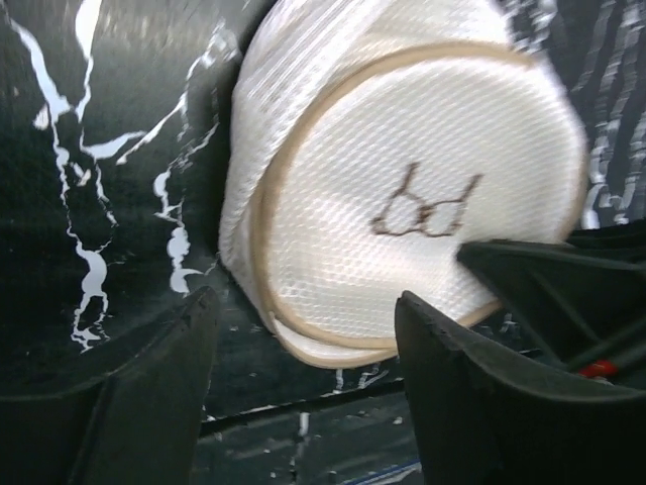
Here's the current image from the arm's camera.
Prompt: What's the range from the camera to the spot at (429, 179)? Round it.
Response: ~19 cm.

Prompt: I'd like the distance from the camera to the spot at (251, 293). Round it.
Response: ~19 cm.

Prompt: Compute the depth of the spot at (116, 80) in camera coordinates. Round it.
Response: ~15 cm.

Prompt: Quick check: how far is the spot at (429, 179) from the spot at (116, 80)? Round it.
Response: ~13 cm.

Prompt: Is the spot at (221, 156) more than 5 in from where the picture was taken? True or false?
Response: True.

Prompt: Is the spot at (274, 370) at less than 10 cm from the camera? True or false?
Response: False.

